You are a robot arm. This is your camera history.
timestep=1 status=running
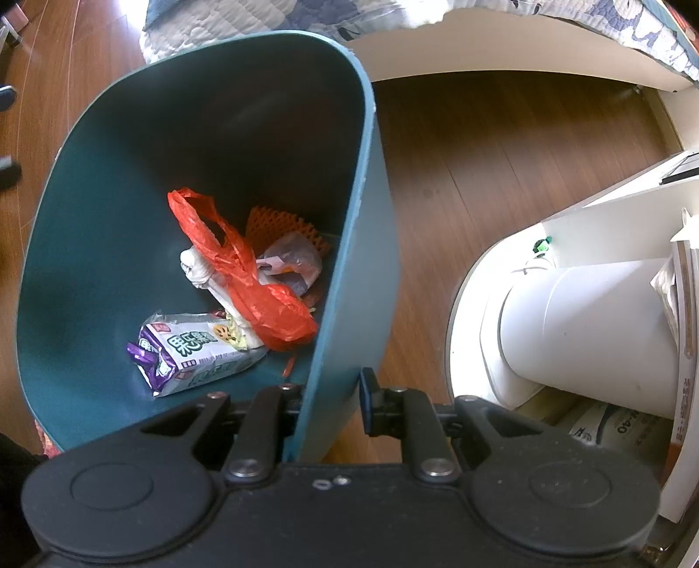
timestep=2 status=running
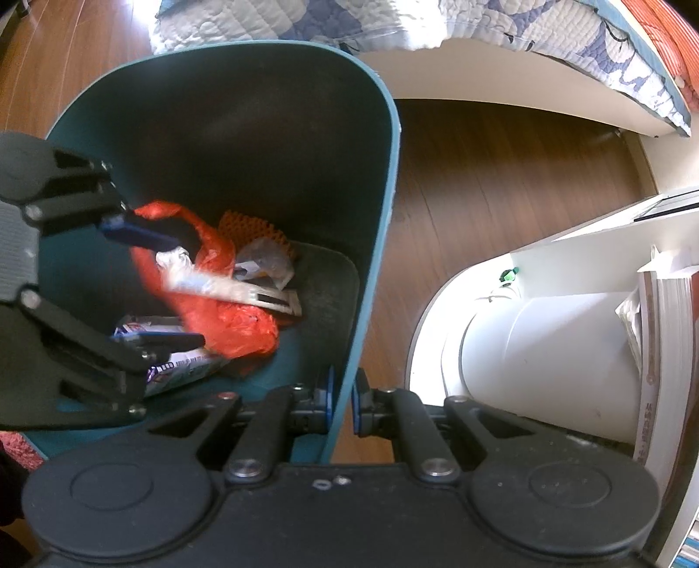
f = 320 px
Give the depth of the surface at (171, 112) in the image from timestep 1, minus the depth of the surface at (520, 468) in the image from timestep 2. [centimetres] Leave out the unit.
10.2
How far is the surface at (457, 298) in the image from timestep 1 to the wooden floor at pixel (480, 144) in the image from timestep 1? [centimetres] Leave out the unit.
26.3
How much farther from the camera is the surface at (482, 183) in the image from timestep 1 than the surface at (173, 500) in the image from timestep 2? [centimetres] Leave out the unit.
41.4
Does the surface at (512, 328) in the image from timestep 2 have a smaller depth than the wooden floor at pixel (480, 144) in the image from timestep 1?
yes
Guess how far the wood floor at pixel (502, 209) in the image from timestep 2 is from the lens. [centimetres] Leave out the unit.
52.8
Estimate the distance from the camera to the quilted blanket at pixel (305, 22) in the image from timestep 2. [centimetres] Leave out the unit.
14.5
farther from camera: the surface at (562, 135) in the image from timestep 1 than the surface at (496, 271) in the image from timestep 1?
yes
